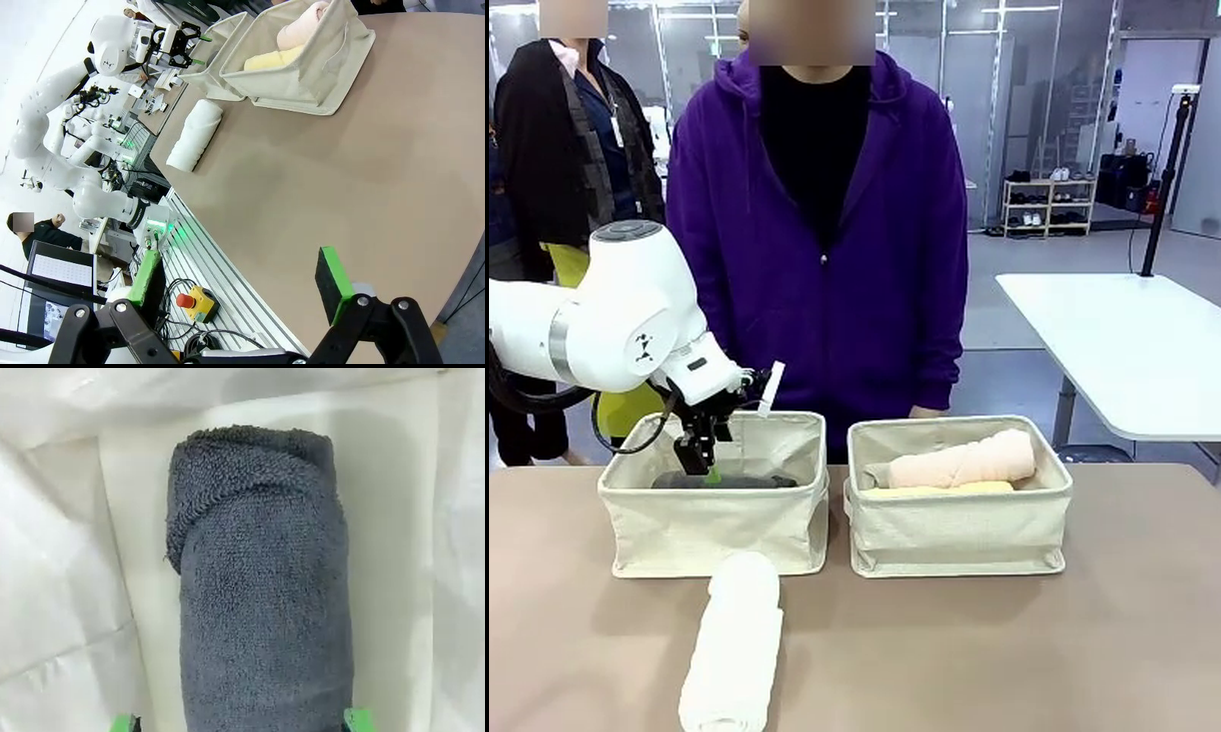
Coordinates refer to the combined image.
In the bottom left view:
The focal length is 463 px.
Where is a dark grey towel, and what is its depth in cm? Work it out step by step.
Pixel: (261, 662)
Edge pixels: (179, 640), (349, 633)
Span in the image = √((349 − 179)² + (640 − 633)²) = 170 px
Real span ≈ 7.4 cm
Distance = focal length × real span ÷ span in the image = 463 × 7.4 ÷ 170 = 20.2 cm
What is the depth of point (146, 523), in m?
0.26
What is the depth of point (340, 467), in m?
0.22
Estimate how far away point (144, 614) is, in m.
0.28
